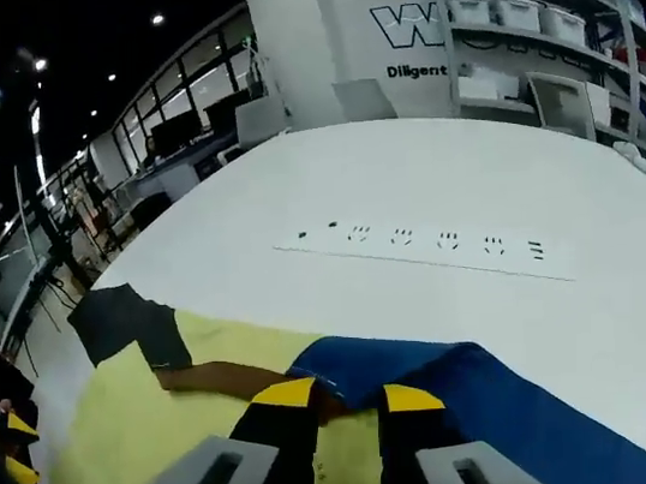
[request] Depth estimate for the point at column 388, row 115, please.
[A] 3.521 metres
[B] 1.616 metres
[reply] [B]
[request] farther from camera: the point at column 470, row 292 than the point at column 221, row 147?
[A] Yes
[B] No
[reply] [B]
[request] Of the two, the point at column 503, row 102 and the point at column 174, row 434, which is closest to the camera?
[A] the point at column 174, row 434
[B] the point at column 503, row 102
[reply] [A]
[request] From the camera's viewpoint, is the point at column 360, row 203 closer in than the point at column 285, row 70?
[A] Yes
[B] No
[reply] [A]
[request] The point at column 360, row 203 and the point at column 221, row 147: distance?
[A] 1.979 metres
[B] 0.317 metres
[C] 0.583 metres
[D] 1.074 metres
[reply] [A]
